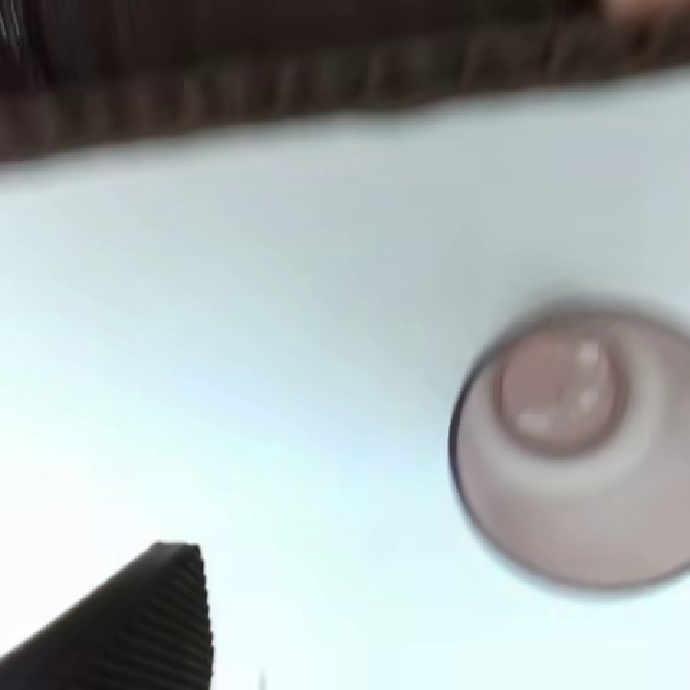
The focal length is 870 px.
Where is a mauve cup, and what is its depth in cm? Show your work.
Pixel: (605, 437)
Endpoints: (596, 587), (610, 312)
Size in pixels = √((610 − 596)² + (587 − 312)²) = 275 px
Actual size ≈ 8.9 cm
Depth = focal length × actual size / size in pixels = 870 × 8.9 / 275 = 28.2 cm
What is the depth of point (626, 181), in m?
0.28
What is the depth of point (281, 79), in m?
0.28
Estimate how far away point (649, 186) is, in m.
0.28
